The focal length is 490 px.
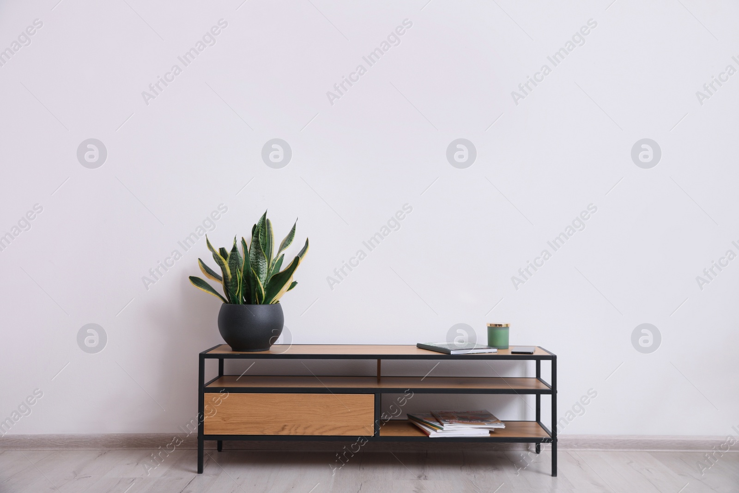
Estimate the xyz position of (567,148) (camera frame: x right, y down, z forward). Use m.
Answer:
(0.91, -0.45, 2.27)

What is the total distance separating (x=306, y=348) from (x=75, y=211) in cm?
124

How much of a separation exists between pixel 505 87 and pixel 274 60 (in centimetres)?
108

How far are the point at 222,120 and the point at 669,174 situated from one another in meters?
2.06

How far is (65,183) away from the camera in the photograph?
2.26m

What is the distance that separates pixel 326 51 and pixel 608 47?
1.30m

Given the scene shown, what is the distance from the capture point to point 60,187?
226cm

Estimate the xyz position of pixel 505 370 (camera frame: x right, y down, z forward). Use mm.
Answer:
(610, 557, 2219)

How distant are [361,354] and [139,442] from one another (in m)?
1.12

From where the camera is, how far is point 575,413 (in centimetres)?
220

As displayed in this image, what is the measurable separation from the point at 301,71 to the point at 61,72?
1.11m

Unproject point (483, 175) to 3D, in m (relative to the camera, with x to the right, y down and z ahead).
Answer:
(0.52, -0.32, 2.26)

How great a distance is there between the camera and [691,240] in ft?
7.34

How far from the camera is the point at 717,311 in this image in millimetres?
2221

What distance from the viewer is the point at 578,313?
2219mm

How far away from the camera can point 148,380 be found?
2.21 meters

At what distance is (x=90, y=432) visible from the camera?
2.20m

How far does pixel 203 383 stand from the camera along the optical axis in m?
1.88
